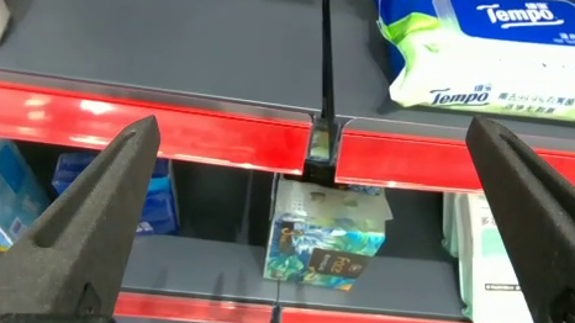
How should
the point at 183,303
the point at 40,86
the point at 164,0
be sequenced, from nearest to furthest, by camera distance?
the point at 40,86 → the point at 164,0 → the point at 183,303

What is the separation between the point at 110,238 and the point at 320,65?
0.237 meters

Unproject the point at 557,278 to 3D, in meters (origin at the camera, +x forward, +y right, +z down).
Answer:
(0.083, 0.055, 0.024)

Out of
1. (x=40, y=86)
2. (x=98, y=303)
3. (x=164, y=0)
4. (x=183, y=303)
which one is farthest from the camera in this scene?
(x=183, y=303)

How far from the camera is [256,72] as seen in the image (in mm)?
287

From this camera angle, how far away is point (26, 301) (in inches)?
2.58

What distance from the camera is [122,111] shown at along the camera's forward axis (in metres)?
0.258

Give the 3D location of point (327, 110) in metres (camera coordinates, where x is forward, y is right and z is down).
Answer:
(0.294, 0.029, -0.038)

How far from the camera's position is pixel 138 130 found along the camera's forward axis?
0.368ft

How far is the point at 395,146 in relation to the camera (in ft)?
0.906

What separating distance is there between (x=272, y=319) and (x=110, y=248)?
1.941ft

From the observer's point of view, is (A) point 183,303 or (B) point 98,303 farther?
(A) point 183,303

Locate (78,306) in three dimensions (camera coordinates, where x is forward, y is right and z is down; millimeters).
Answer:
(75, -39, 27)

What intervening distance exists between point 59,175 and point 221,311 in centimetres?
30.9

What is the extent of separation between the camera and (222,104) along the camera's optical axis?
26.1 centimetres

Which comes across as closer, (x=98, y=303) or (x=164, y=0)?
(x=98, y=303)

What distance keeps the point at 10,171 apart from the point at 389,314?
599 mm

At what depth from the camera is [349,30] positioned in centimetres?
34.1

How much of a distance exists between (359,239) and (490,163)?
0.398 m

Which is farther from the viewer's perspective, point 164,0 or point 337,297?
point 337,297

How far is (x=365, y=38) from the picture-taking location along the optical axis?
33.6 centimetres

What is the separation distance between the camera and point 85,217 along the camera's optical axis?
0.272 feet

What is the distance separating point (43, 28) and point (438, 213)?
27.07 inches
